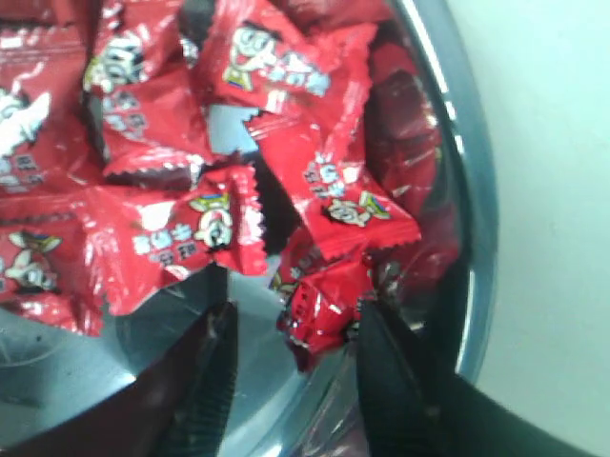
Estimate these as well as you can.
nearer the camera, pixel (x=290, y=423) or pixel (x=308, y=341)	Pixel (x=308, y=341).
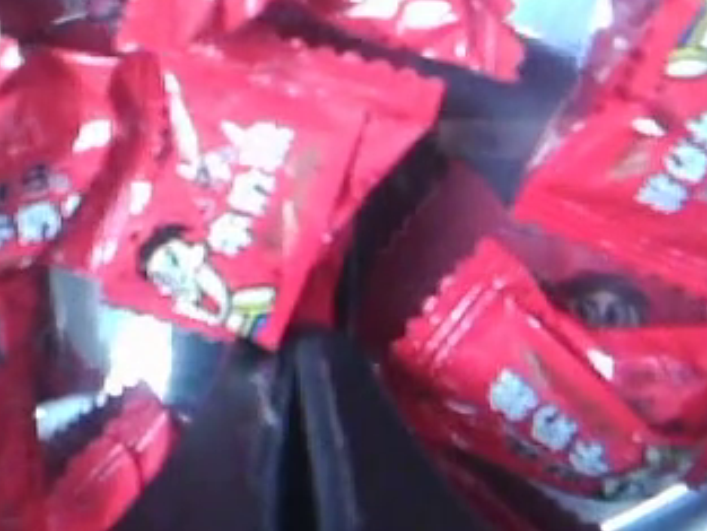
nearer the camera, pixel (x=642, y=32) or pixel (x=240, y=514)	Pixel (x=240, y=514).
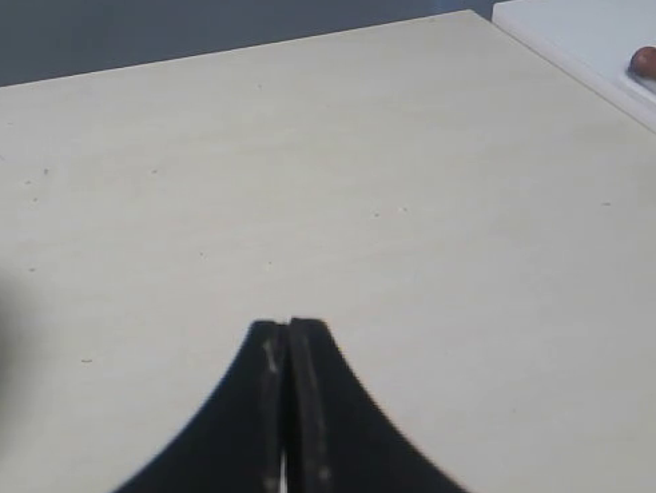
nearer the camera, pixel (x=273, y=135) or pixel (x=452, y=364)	Pixel (x=452, y=364).
